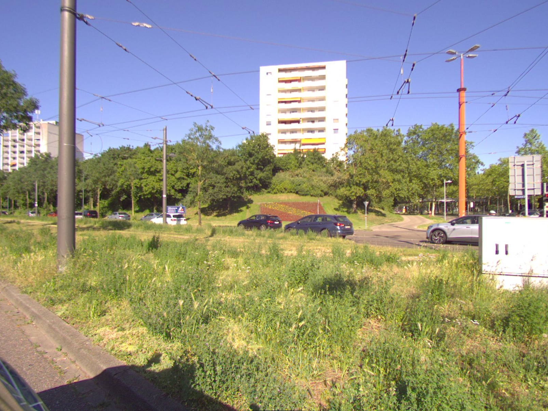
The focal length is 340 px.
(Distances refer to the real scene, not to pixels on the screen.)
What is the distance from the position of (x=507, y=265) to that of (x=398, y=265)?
2.84 m

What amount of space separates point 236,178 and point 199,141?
738 inches

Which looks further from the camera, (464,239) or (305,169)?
(305,169)

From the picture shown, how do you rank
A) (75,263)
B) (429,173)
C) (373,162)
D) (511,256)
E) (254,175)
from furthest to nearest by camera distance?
(429,173) → (254,175) → (373,162) → (75,263) → (511,256)

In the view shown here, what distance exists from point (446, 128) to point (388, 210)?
798 inches

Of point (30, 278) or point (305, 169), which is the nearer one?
point (30, 278)

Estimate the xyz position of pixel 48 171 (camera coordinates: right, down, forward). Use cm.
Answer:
(-3314, -484, 5076)

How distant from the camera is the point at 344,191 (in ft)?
146

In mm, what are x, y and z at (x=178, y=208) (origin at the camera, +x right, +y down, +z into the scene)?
(-12809, 414, 46003)

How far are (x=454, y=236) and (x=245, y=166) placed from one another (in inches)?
1209

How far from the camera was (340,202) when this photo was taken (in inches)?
2042

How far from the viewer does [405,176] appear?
226 ft

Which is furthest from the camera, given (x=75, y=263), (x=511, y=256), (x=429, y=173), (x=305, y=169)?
(x=429, y=173)

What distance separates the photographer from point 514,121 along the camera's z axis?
14.5 metres

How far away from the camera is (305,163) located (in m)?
63.4

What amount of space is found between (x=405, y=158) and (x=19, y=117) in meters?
67.5

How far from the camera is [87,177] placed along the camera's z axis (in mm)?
38067

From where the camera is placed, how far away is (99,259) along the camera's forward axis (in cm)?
757

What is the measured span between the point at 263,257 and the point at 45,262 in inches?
205

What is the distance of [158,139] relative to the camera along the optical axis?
1874cm

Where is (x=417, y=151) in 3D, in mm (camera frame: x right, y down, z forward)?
(29684, -10913, 70267)

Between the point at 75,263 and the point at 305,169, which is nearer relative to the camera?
the point at 75,263

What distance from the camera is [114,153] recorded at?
62.2 meters
